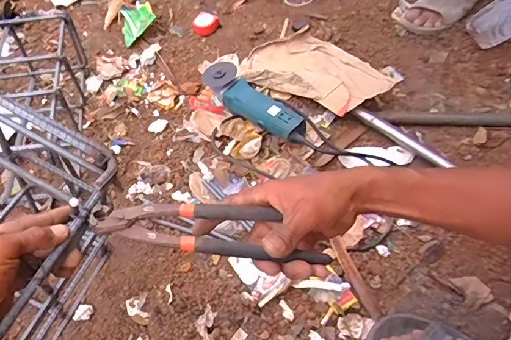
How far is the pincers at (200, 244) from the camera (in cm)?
38.8
